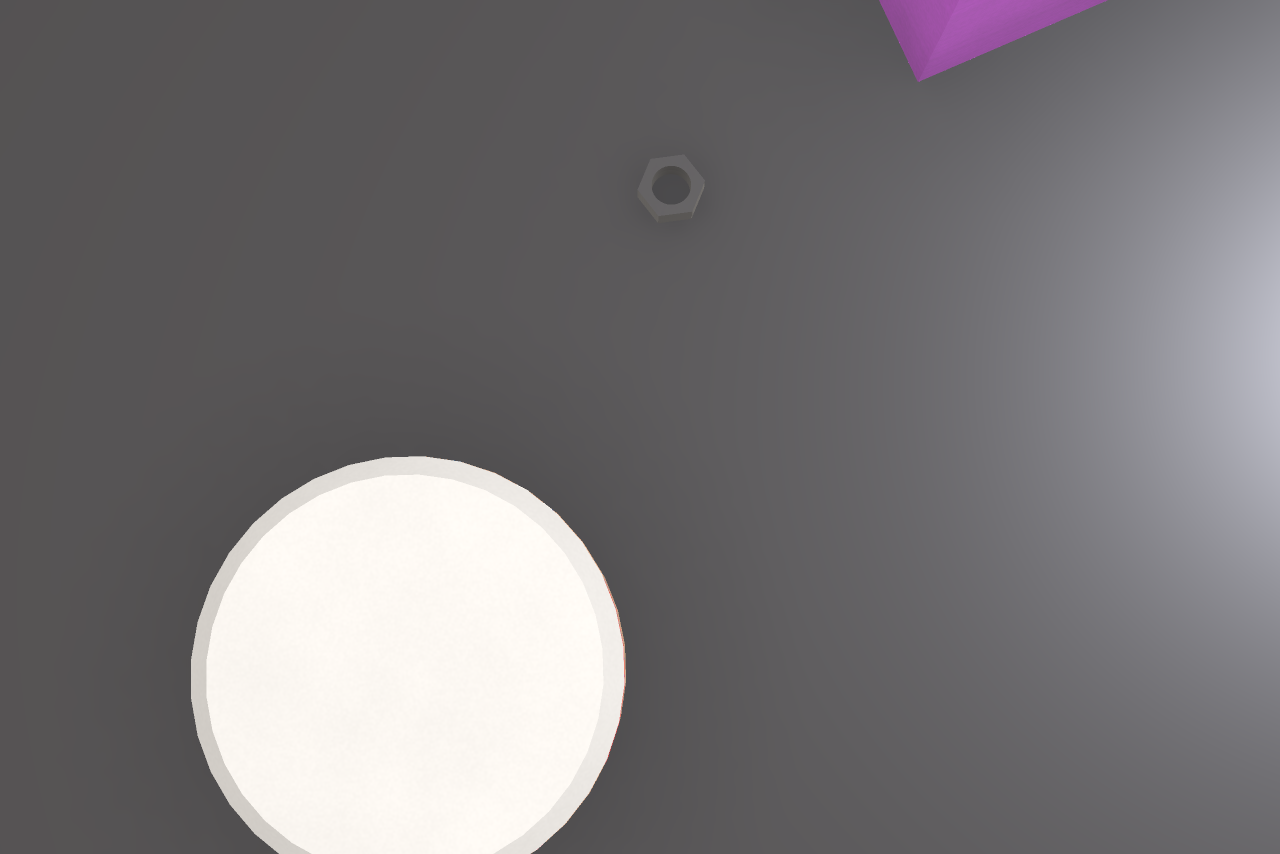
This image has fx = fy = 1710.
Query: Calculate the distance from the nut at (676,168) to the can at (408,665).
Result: 12.3 cm
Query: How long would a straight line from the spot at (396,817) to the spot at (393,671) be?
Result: 2.8 cm
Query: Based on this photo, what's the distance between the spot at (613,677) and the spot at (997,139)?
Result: 14.8 cm
